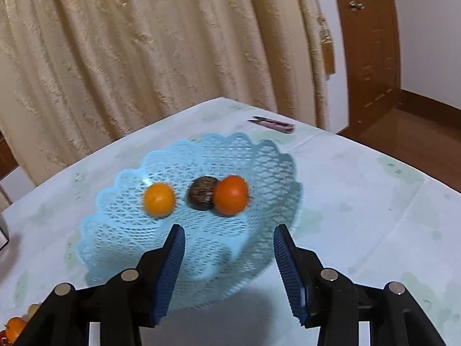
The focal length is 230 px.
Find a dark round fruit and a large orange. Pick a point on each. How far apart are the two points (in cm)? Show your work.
Dark round fruit: pixel (201, 189), depth ~ 24.8 cm
Large orange: pixel (230, 196), depth ~ 21.9 cm
Gap in the image plane ~ 3.1 cm
Depth gap = 24.8 - 21.9 = 2.9 cm
Total distance = sqrt(gap in the image plane**2 + depth gap**2) = sqrt(3.1**2 + 2.9**2) = 4.2 cm
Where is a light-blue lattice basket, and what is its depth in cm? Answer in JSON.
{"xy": [226, 251], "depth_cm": 20.4}
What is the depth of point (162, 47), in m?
0.668
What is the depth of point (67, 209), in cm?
33.7
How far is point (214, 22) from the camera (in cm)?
63.5
